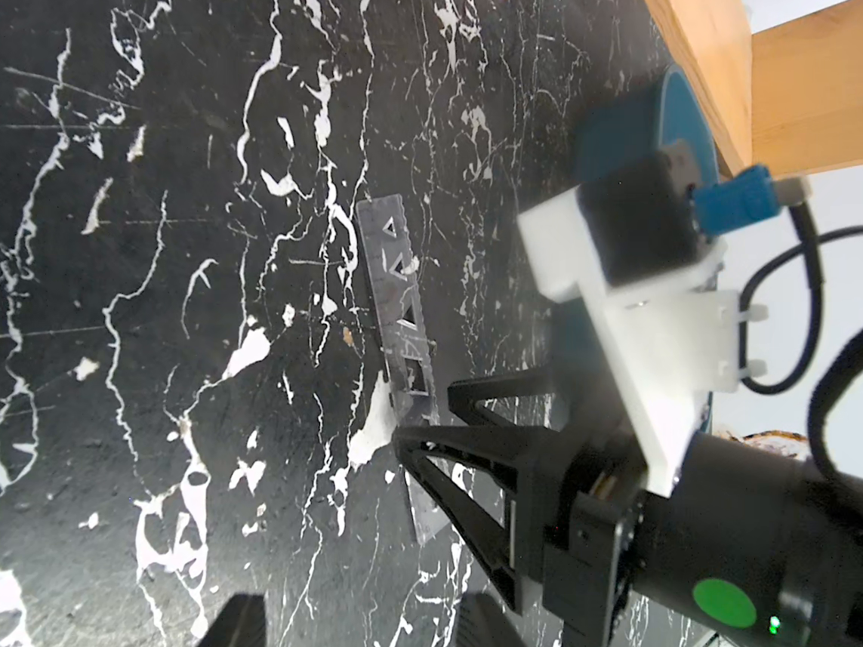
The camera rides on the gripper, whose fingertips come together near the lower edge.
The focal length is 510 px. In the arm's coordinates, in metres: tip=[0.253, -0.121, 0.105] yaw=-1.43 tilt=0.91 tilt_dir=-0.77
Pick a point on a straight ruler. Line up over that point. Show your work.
Straight ruler: pixel (396, 300)
Where the gripper would land: (155, 511)
Gap right in the image: about 0.113 m
Gap up in the image: about 0.070 m
Image right, in the arm's axes = (cos(yaw), sin(yaw)) = (cos(-1.43), sin(-1.43)) = (0.140, -0.990)
Image up, in the arm's axes = (-sin(yaw), cos(yaw)) = (0.990, 0.140)
Move = gap right * image right + gap up * image up = 0.113 * (0.140, -0.990) + 0.070 * (0.990, 0.140) = (0.085, -0.102) m
Goal = tip + move = (0.253, -0.121) + (0.085, -0.102) = (0.338, -0.223) m
Length of the move = sqrt(0.085^2 + (-0.102)^2) = 0.133 m
Already lined up (within 0.02 m)? 0.133 >= 0.02, so no
